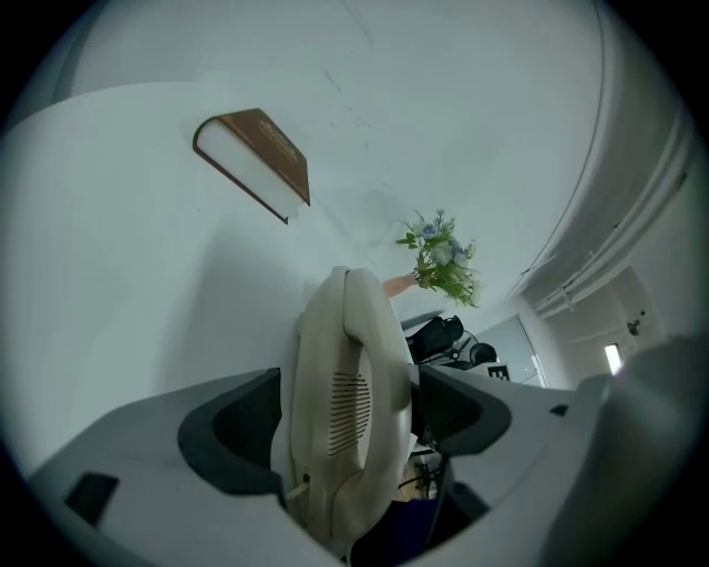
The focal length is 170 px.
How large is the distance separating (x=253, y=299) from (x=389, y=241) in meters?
0.56

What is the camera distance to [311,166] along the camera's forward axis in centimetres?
34.3

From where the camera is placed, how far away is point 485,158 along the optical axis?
36.6cm

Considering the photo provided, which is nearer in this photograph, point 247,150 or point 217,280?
point 217,280

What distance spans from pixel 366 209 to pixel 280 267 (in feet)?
1.26

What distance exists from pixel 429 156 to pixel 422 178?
0.07m

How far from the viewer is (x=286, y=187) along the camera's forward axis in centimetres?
18.5

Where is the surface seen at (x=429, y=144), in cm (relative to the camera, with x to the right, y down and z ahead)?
(19.5, -36.1, 33.2)

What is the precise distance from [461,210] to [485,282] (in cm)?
105.8

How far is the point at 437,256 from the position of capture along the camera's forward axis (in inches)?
16.17

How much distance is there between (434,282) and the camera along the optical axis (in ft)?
1.59

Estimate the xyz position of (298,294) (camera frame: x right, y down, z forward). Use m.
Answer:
(-0.063, 0.010, 0.188)

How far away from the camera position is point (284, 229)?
21.7cm

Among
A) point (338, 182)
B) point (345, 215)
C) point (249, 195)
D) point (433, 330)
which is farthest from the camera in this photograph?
point (433, 330)

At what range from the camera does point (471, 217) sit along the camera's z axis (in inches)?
22.56

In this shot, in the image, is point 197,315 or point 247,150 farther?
point 247,150

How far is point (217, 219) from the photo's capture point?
4.76 inches

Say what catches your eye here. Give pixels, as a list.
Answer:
- handset (388,389)
